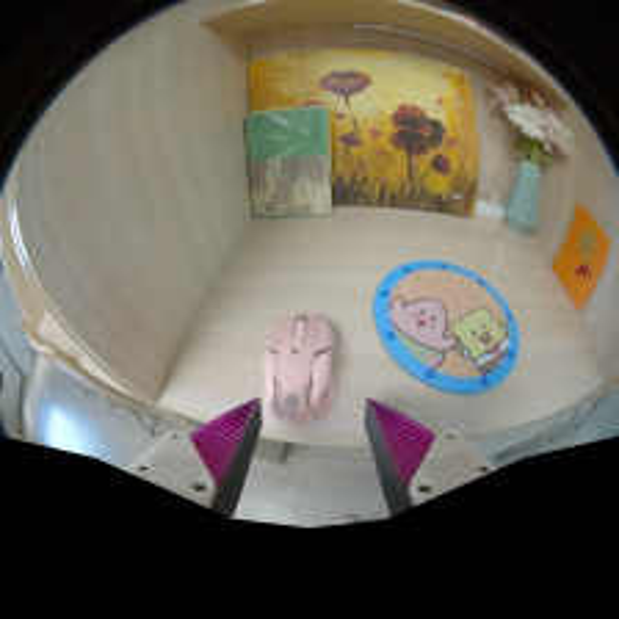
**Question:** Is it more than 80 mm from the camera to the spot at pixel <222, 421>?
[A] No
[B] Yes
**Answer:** B

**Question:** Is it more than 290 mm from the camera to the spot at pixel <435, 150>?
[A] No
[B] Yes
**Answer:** B

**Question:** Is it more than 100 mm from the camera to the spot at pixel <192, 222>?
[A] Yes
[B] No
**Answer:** A

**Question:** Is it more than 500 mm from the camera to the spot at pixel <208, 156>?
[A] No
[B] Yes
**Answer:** A

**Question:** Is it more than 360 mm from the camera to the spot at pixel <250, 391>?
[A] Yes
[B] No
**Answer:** B

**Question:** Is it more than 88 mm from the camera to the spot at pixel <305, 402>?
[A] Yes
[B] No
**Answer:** A

